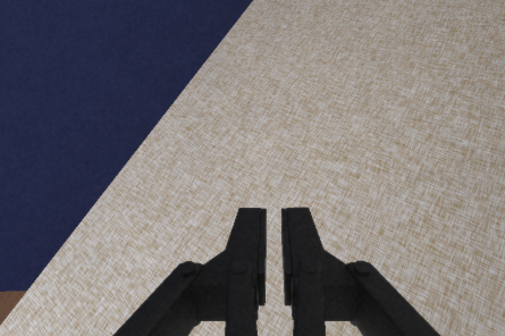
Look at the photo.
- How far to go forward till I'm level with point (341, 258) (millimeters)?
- Roughly 173 millimeters.
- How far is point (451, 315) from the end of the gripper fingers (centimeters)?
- Estimated at 29.8 centimeters.
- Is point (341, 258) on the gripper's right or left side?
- Should be right.
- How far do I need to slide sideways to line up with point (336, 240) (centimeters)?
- Roughly 8.1 centimeters to the right.
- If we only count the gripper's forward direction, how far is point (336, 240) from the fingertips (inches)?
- Roughly 7.4 inches ahead of the tips.
